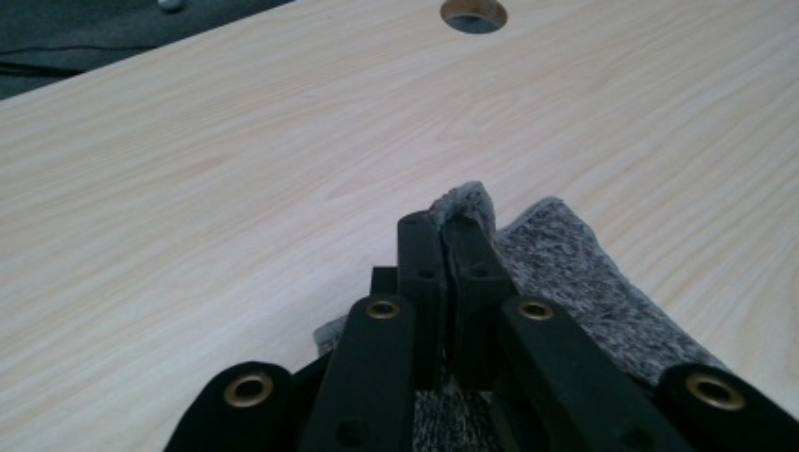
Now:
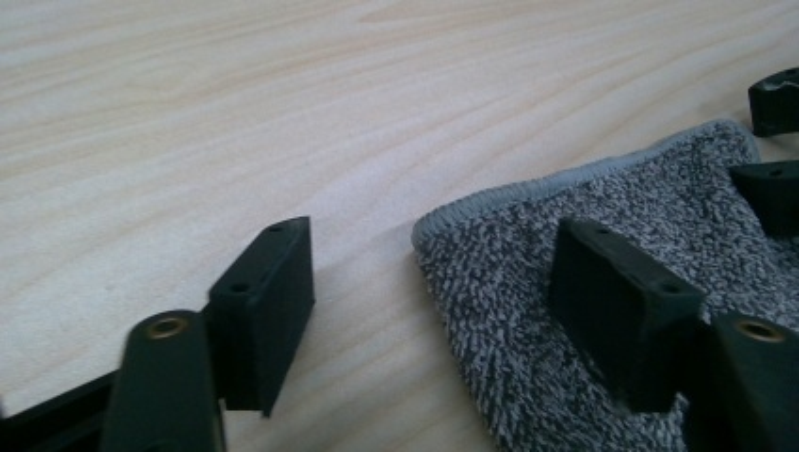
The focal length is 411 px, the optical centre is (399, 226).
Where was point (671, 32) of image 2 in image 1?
[574, 153]
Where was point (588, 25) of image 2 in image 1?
[506, 161]
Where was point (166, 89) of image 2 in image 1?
[199, 284]
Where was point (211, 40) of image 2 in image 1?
[225, 236]
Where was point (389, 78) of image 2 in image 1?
[353, 243]
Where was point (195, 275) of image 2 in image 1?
hidden
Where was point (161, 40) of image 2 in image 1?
[191, 243]
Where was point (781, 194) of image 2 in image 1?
moved
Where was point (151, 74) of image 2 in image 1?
[188, 273]
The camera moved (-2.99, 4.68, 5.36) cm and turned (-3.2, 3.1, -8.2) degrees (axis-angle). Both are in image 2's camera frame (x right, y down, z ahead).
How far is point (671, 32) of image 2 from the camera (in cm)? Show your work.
In image 1: (574, 153)
Lens distortion: small
With the camera's turn undone = (574, 153) rotated by (3.2, -3.1, 8.2) degrees = (560, 155)
Parallax in y = 155 - 32 = 123 px
Pixels from centre = 155 - 226 = -71 px
Depth = (focal length · move down - pixels from centre · move ahead) / parallax = (411 · 4.68 - (-71) · 5.36) / 123 = (1923.48 - (-380.56)) / 123 = 2304.04 / 123 = 18.7 cm
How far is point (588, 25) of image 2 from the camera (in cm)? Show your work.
In image 1: (506, 161)
Lens distortion: small
With the camera's turn undone = (506, 161) rotated by (3.2, -3.1, 8.2) degrees = (493, 153)
Parallax in y = 153 - 25 = 128 px
Pixels from centre = 153 - 226 = -73 px
Depth = (focal length · move down - pixels from centre · move ahead) / parallax = (411 · 4.68 - (-73) · 5.36) / 128 = (1923.48 - (-391.28)) / 128 = 2314.76 / 128 = 18.1 cm
